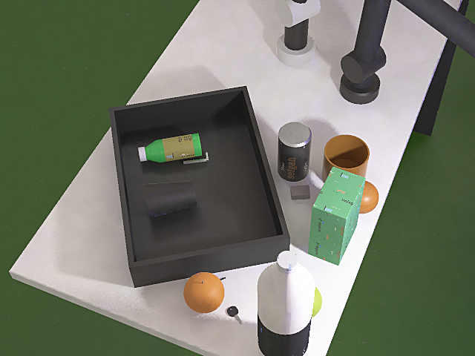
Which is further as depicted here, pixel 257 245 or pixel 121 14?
pixel 121 14

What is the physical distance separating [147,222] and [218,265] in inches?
7.36

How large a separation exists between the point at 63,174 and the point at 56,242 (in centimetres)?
102.5

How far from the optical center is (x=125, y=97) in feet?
8.71

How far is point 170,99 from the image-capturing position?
1.58 m

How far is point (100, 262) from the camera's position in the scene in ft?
4.68

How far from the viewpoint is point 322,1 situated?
73.75 inches

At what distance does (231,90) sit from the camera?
1592mm

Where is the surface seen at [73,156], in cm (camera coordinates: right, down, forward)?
(-55.4, -7.2, 249.4)

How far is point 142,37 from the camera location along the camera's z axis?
2.84 m

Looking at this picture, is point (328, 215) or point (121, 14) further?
point (121, 14)

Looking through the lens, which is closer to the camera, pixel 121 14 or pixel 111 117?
pixel 111 117

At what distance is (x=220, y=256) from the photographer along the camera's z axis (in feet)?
4.47

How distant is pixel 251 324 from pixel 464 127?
147.2 cm

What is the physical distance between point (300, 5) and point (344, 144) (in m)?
0.33

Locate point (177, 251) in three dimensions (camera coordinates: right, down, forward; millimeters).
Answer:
(-118, 144, 1434)

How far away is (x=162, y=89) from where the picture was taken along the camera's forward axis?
1.70 meters
